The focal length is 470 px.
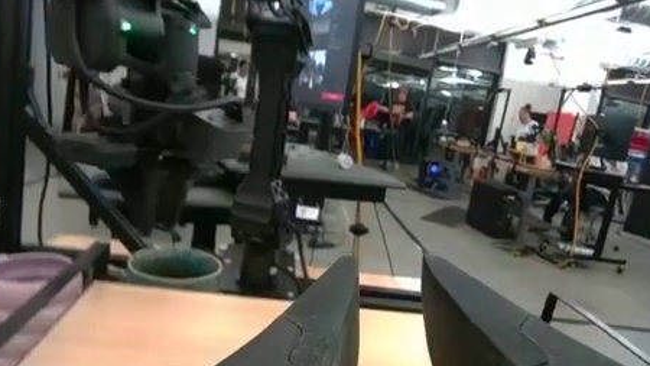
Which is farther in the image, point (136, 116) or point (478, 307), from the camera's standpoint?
point (136, 116)

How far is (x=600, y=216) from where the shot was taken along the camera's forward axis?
4116 millimetres

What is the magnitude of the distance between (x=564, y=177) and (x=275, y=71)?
4146mm

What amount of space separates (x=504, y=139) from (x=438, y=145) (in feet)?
2.306

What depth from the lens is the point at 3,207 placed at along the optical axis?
678 millimetres

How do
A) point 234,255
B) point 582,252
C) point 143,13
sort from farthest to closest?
point 582,252
point 234,255
point 143,13

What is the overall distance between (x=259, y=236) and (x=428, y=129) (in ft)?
15.009

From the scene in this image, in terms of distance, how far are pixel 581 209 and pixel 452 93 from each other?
1.773 meters

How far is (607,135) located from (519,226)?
1199 mm

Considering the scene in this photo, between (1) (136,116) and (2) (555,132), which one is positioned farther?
(2) (555,132)

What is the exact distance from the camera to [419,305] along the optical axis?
2.453 ft

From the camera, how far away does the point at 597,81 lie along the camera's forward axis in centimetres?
465.0

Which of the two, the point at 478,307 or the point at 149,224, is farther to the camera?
the point at 149,224

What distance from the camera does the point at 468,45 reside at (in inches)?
189.01

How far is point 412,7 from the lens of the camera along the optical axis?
4.802m

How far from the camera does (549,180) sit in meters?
4.261

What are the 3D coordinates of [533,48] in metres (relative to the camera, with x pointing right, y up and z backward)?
(2.173, 1.395, -4.735)

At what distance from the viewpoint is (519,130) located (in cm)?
486.6

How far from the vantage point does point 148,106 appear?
0.397 metres

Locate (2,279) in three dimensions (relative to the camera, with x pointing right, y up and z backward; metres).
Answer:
(-0.317, -0.095, -0.471)

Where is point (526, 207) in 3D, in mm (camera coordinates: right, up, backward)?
(1910, -232, -4297)

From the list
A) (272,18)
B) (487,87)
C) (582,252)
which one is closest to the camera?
(272,18)

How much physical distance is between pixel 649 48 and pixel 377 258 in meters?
3.704
